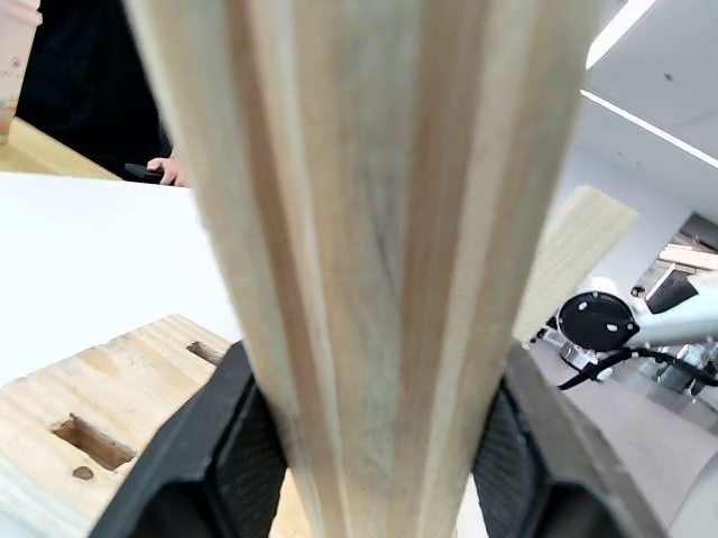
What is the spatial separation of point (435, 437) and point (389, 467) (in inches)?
0.46

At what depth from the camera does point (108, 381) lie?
174 millimetres

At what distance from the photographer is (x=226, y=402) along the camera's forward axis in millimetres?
61

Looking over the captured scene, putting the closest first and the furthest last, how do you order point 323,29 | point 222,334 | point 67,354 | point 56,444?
point 323,29
point 56,444
point 67,354
point 222,334

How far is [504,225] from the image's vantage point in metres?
0.044

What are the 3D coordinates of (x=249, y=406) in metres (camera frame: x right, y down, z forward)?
(-0.022, 0.020, 0.062)

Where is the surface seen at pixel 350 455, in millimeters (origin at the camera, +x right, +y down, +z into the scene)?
(-4, 31, 66)

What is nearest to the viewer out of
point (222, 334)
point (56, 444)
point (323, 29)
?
point (323, 29)

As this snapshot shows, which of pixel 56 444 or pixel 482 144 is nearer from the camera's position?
pixel 482 144

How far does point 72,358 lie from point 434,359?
0.666 ft

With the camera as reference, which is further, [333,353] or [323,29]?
[333,353]

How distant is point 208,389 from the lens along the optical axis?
64mm

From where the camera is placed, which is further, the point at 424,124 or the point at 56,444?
the point at 56,444

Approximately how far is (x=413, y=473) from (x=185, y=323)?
22.2 cm

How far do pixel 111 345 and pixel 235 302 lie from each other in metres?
0.189

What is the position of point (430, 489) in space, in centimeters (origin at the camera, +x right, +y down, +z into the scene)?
(1.3, 4.1, 7.3)

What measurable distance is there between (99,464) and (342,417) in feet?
0.486

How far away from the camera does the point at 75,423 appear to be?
0.497ft

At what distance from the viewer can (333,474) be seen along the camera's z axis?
7.1 centimetres

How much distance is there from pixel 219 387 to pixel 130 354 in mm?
170

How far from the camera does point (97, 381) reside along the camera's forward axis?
171 mm

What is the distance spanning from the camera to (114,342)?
0.195 m

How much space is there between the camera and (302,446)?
7.0 centimetres
